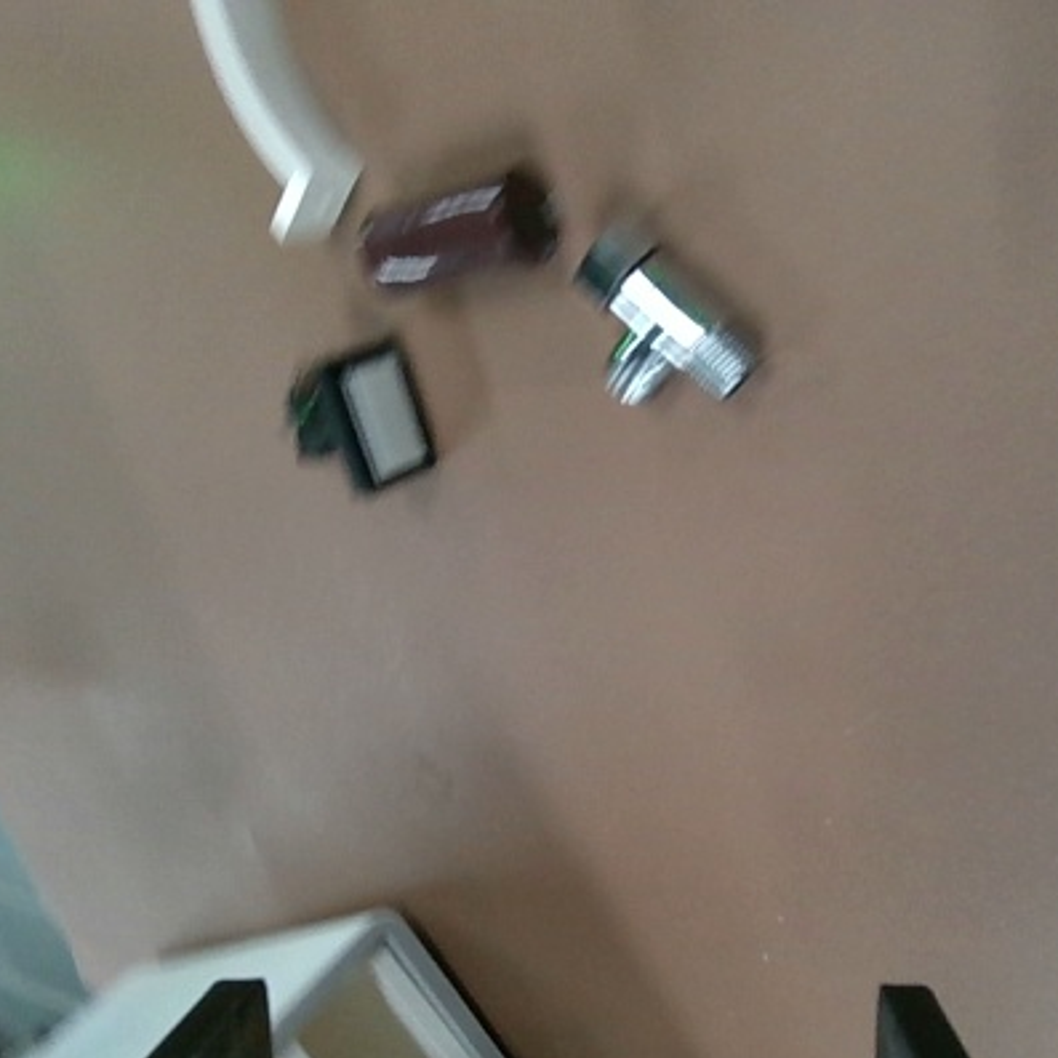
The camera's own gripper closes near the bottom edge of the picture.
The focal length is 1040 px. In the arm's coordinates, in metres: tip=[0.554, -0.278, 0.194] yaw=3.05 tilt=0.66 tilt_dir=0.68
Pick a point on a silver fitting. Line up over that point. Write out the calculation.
Silver fitting: at (672, 321)
Where the gripper would land: (921, 557)
Error right in the picture ~ -0.075 m
Error up in the picture ~ 0.067 m
Picture right, in the arm's axes = (cos(yaw), sin(yaw)) = (cos(3.05), sin(3.05)) = (-0.996, 0.091)
Picture up, in the arm's axes = (-sin(yaw), cos(yaw)) = (-0.091, -0.996)
Move = error right * picture right + error up * picture up = -0.075 * (-0.996, 0.091) + 0.067 * (-0.091, -0.996) = (0.069, -0.074) m
New position = tip + move = (0.554, -0.278) + (0.069, -0.074) = (0.623, -0.352) m
Length of the move = sqrt(0.069**2 + (-0.074)**2) = 0.101 m
Lined up before the move (within 0.02 m)? 0.101 >= 0.02, so no
